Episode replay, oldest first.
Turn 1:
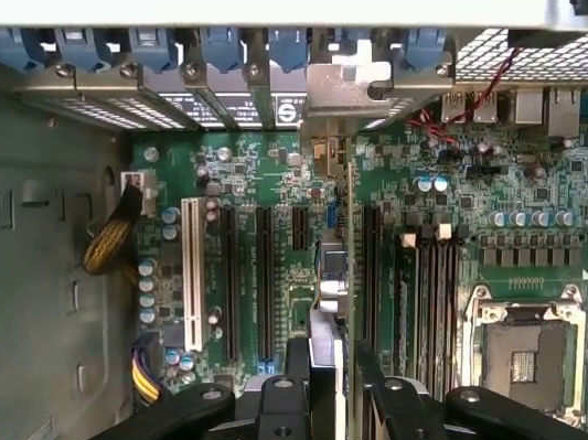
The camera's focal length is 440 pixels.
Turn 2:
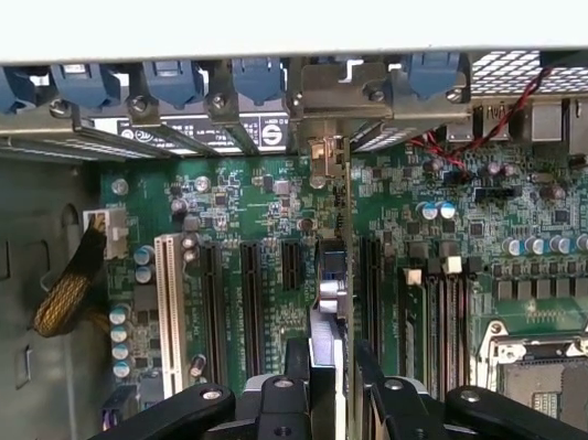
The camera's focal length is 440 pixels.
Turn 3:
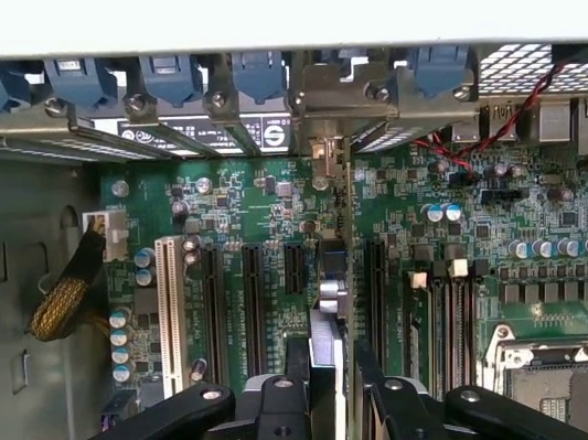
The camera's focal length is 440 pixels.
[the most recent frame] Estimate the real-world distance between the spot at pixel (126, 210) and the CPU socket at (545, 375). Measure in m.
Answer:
0.233 m
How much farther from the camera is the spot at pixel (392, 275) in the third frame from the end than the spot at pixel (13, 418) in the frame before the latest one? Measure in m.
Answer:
0.099 m
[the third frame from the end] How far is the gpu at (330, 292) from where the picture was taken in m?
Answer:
0.145 m
